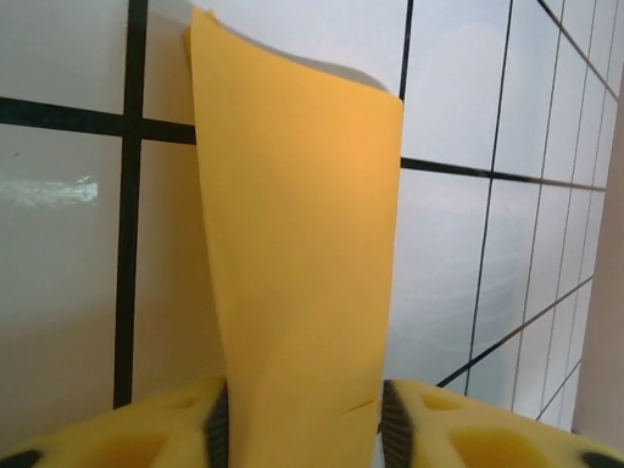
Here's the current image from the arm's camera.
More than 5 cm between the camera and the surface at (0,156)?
yes
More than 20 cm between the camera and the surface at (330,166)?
no
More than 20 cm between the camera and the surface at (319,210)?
no
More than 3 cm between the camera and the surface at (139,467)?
yes
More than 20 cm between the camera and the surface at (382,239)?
no
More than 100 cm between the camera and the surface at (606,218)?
no
